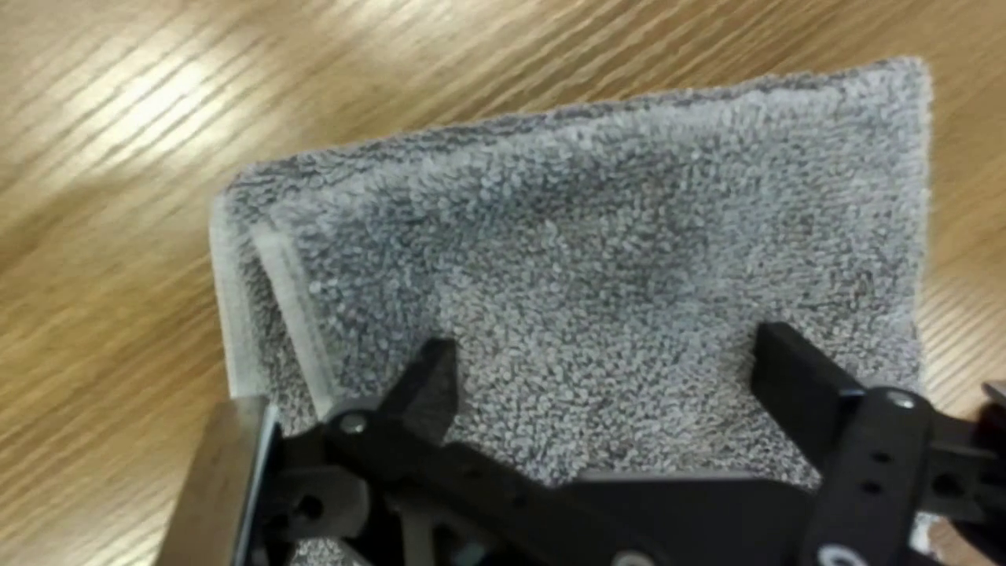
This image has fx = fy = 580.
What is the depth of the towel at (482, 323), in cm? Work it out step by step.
Real span ≈ 19.7 cm
Endpoints: (226, 360), (922, 262)
Span in the image = √((922 - 226)² + (360 - 262)²) = 703 px
Distance = focal length · real span / span in the image = 580 · 19.7 / 703 = 16.3 cm
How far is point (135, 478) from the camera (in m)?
0.157
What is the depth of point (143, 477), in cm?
15.8
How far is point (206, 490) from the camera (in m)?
0.090
